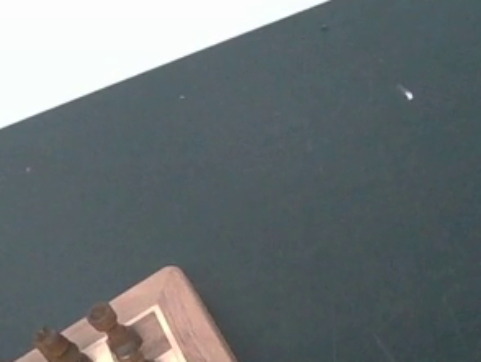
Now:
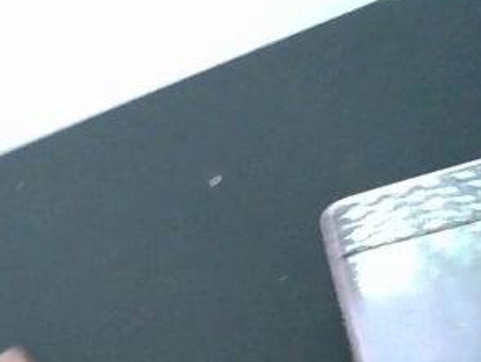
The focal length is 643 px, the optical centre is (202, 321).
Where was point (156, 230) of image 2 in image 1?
[335, 148]
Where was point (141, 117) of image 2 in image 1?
[320, 24]
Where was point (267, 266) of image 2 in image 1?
[472, 194]
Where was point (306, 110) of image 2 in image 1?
out of view
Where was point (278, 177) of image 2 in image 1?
out of view
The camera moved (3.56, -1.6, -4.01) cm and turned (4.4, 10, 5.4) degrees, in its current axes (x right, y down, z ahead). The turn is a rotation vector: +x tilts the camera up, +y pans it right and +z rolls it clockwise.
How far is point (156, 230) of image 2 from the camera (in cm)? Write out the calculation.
Match in image 1: (335, 148)
Lens distortion: small
Without the rotation = (335, 148) rotated by (-4.4, -10, -5.4) degrees = (206, 197)
Disparity in x = 206 − 156 = 50 px
Pixels from centre = 206 − 202 = 4 px
Depth = (focal length × move right − pixels from centre × move ahead) ÷ disparity = (643 × 3.56 − 4 × (-4.01)) ÷ 50 = (2289.08 − (-16.04)) ÷ 50 = 2305.12 ÷ 50 = 46.1 cm
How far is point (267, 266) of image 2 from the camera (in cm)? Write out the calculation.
Match in image 1: (472, 194)
Lens distortion: small
Without the rotation = (472, 194) rotated by (-4.4, -10, -5.4) degrees = (336, 232)
Disparity in x = 336 − 267 = 69 px
Pixels from centre = 336 − 202 = 134 px
Depth = (focal length × move right − pixels from centre × move ahead) ÷ disparity = (643 × 3.56 − 134 × (-4.01)) ÷ 69 = (2289.08 − (-537.34)) ÷ 69 = 2826.42 ÷ 69 = 41.0 cm
